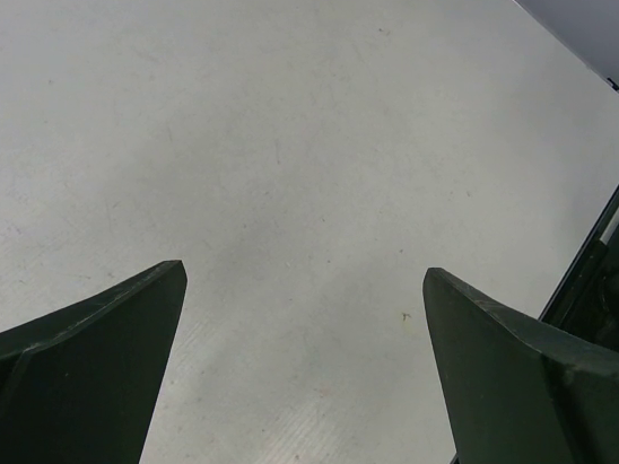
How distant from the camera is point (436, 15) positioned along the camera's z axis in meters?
0.511

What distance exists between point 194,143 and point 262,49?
0.419 ft

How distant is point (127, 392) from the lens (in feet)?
0.357

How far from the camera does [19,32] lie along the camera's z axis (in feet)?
1.303

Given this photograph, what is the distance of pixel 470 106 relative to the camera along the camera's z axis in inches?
19.10

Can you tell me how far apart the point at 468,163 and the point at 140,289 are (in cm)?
41.6

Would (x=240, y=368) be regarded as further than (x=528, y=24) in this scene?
No

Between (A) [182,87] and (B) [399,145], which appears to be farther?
(B) [399,145]

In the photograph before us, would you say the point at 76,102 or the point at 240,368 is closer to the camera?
the point at 240,368

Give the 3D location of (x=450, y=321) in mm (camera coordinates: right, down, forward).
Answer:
(39, 24, 121)

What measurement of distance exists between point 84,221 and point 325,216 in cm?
20.6

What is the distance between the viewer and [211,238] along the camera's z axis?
38.4 cm

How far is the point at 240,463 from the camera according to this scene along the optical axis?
0.341m

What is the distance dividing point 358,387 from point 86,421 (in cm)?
31.2

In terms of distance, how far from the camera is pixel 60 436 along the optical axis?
81 mm

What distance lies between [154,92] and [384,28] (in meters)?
0.260

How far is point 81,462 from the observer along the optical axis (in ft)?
0.293

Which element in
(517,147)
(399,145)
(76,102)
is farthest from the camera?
(517,147)

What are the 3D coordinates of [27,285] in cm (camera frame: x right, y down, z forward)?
(-21.7, 4.1, 34.4)

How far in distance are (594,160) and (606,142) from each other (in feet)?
0.112

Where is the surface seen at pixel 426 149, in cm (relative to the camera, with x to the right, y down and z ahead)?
(12.1, -8.6, 45.7)

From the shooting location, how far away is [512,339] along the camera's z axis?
86 millimetres

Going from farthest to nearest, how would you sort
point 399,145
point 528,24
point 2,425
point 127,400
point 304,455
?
point 528,24 → point 399,145 → point 304,455 → point 127,400 → point 2,425
